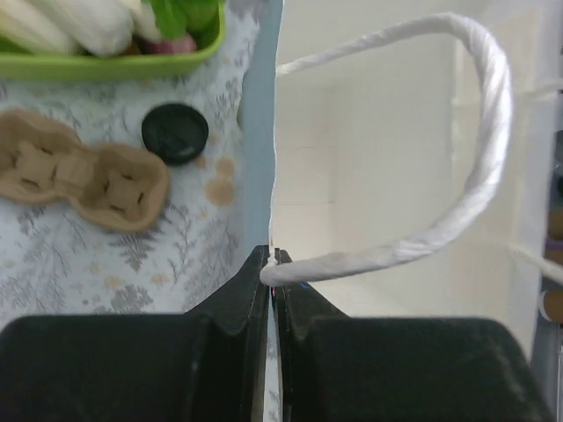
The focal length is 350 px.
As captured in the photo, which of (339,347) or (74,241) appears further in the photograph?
(74,241)

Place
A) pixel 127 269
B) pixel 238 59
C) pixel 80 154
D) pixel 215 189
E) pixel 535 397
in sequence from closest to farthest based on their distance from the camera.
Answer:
pixel 535 397 < pixel 80 154 < pixel 127 269 < pixel 215 189 < pixel 238 59

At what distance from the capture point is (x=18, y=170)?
0.424m

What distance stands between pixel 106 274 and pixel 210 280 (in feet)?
0.453

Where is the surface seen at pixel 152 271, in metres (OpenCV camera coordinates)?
(-0.167, 0.078, 0.471)

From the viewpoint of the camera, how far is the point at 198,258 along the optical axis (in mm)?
495

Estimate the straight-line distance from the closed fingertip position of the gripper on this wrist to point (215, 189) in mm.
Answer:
392

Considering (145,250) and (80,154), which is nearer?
(80,154)

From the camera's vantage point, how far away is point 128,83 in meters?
0.518

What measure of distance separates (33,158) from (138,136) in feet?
0.443

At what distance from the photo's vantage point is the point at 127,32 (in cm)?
40.9

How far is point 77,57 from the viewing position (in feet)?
1.422

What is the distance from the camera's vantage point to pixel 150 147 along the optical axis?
1.579 ft

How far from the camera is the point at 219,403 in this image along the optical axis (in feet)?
0.129

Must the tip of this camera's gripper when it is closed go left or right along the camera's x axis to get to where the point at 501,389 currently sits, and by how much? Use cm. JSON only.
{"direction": "right", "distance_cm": 2.1}

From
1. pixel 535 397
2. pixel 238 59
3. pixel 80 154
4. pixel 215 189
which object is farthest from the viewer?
pixel 238 59

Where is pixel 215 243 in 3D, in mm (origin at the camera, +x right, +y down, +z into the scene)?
(-86, 44, 509)

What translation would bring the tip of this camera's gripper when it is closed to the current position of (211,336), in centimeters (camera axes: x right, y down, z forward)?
(-0.5, -0.6, -11.6)

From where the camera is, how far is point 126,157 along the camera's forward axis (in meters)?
0.438

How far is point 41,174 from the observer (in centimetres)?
43.1

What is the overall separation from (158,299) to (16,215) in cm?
20.8

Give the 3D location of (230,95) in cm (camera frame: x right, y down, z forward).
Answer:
(-7.4, -19.7, 57.1)

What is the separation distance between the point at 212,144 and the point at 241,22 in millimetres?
247

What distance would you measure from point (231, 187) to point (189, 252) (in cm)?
11.9

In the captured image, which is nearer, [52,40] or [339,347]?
[339,347]

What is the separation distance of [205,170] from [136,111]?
13.3 centimetres

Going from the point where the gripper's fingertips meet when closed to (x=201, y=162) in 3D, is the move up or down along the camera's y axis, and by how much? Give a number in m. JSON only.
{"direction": "up", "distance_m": 0.098}
